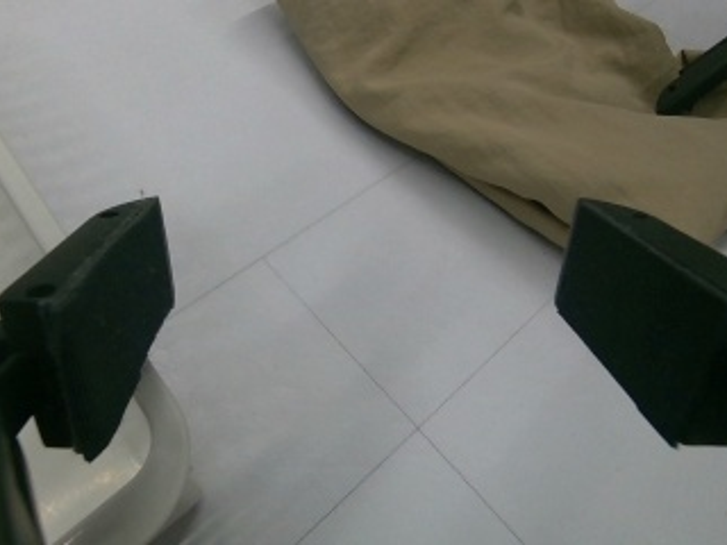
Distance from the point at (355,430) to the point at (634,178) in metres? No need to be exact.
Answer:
0.16
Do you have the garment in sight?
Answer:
yes
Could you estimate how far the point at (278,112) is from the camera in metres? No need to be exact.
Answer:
0.25
